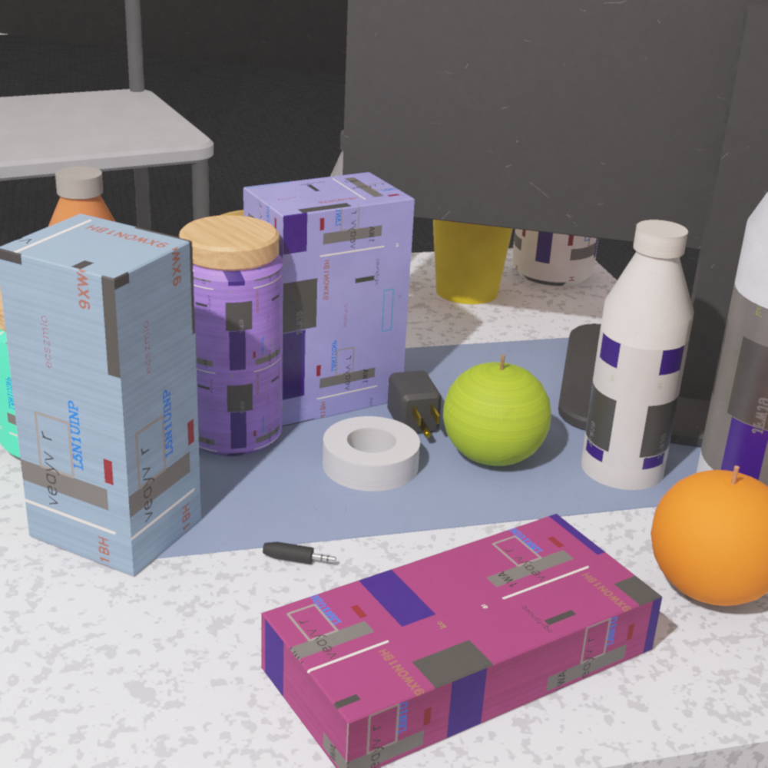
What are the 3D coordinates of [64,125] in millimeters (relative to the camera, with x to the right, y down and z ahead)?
(-556, -450, 2007)

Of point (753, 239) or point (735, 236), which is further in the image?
point (735, 236)

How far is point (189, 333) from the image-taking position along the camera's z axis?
622 mm

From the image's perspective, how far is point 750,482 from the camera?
2.040ft

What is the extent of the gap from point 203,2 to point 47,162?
2.939 metres

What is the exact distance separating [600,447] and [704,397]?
0.450 feet

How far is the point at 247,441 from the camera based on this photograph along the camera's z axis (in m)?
0.741

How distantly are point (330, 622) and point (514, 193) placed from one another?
0.383 m

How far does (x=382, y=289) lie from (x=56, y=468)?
0.258m

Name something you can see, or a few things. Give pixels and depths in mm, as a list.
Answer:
- charger (415, 401): 771 mm
- bottle (640, 362): 695 mm

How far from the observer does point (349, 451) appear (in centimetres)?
72.5

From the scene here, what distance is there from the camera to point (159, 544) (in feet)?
2.126

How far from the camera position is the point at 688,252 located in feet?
9.564

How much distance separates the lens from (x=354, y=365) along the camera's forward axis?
0.794m

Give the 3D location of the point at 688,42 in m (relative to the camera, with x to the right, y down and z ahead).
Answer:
(0.198, -0.222, 0.749)

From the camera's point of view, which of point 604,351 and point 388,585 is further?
point 604,351

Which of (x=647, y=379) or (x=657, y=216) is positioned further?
(x=657, y=216)

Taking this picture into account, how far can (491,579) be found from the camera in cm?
58.8
